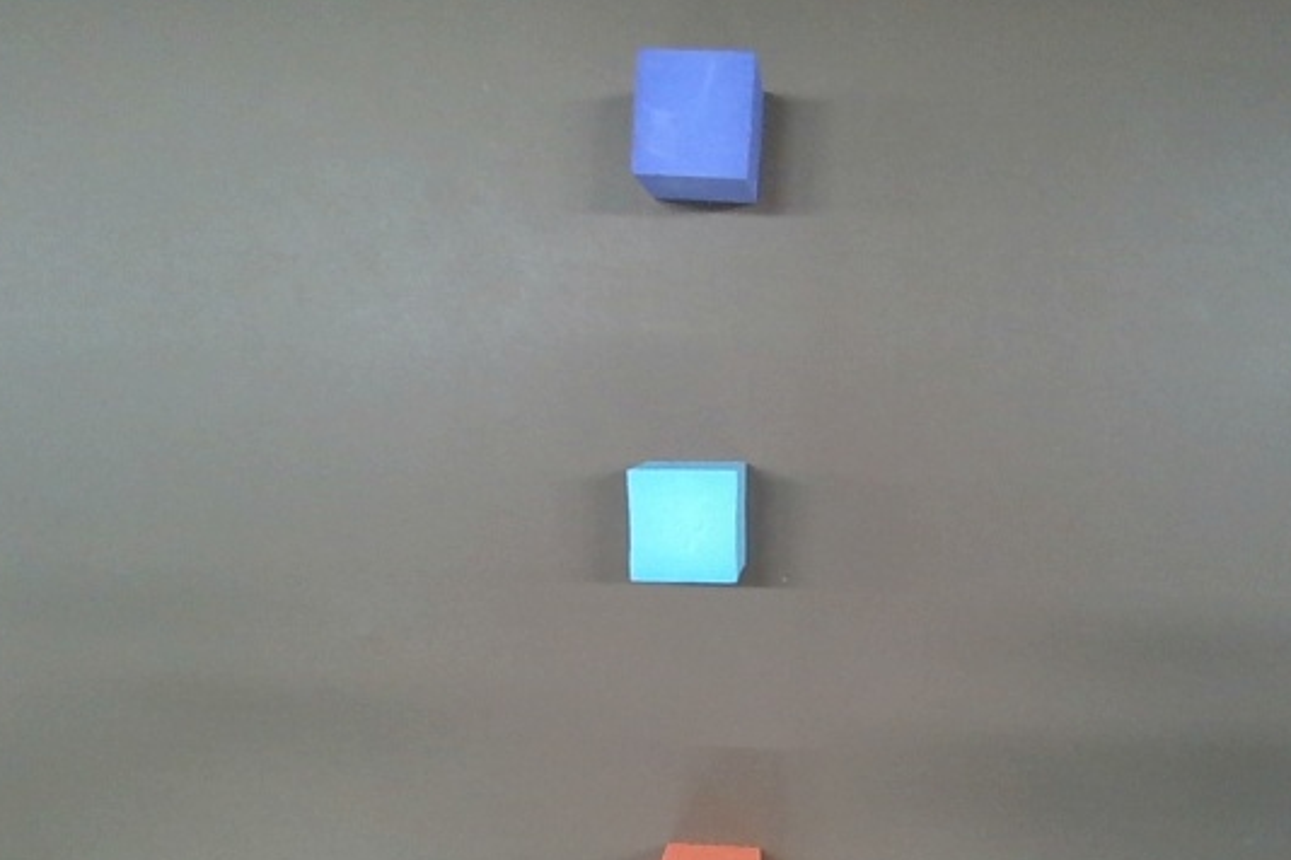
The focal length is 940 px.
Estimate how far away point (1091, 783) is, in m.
0.564
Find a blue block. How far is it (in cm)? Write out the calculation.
Pixel: (695, 150)
Opposite edges: (634, 125), (762, 125)
Span in pixels = 762 - 634 = 128 px
Actual span ≈ 6.6 cm
Depth = focal length * actual span / span in pixels = 940 * 6.6 / 128 = 48.5 cm
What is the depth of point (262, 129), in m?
0.556
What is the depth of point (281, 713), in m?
0.622
